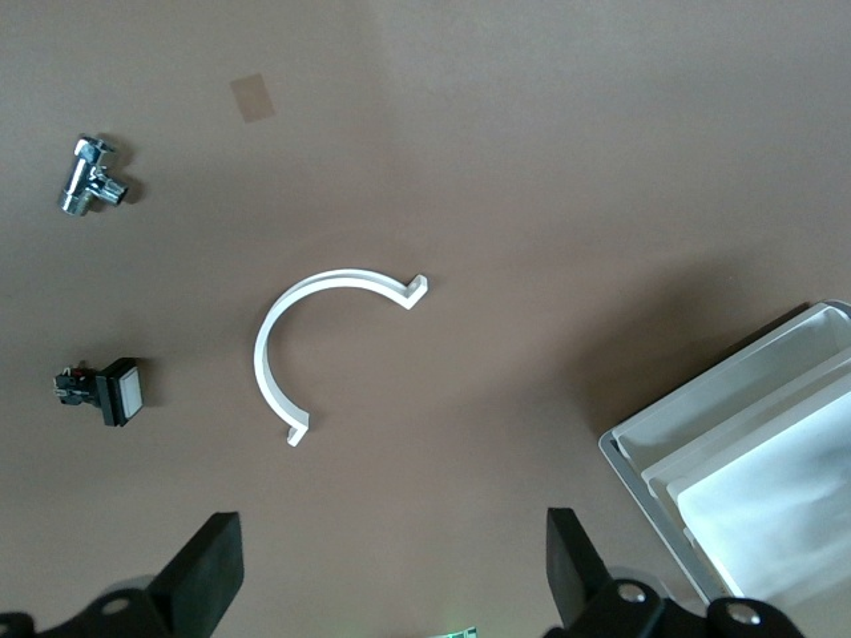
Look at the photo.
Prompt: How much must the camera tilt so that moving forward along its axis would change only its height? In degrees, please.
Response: 24 degrees

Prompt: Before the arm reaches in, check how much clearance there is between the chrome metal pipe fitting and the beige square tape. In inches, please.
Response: 4in

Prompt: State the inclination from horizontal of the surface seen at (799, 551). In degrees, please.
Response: 87 degrees

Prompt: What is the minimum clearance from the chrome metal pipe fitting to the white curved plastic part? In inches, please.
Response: 5in

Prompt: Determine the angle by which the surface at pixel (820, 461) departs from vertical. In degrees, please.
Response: 81 degrees

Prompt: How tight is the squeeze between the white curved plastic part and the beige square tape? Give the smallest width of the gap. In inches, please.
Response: 5in

